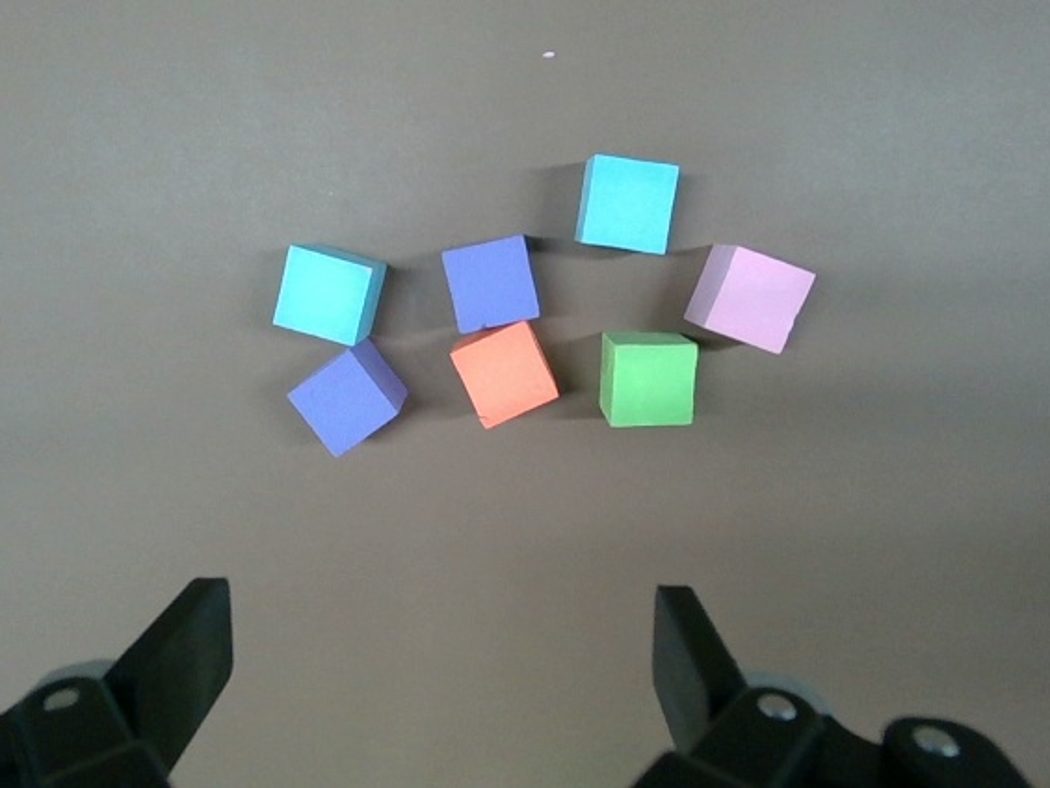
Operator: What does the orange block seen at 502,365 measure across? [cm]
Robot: Something like 5.9 centimetres.
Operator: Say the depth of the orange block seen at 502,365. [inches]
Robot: 20.6 inches from the camera.
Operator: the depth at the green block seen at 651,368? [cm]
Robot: It's roughly 51.9 centimetres from the lens.
